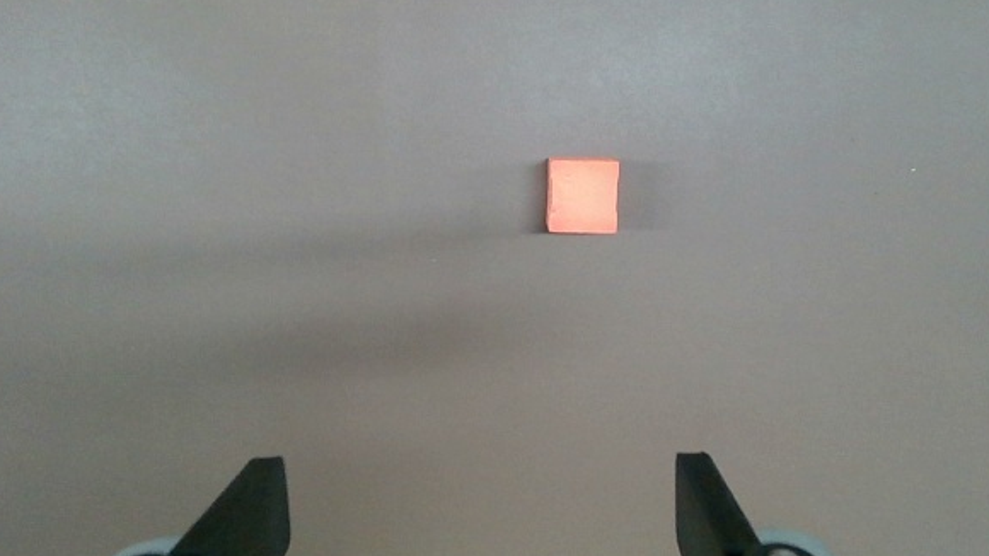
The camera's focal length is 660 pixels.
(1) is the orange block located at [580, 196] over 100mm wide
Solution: No
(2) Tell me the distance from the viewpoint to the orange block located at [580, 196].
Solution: 592mm
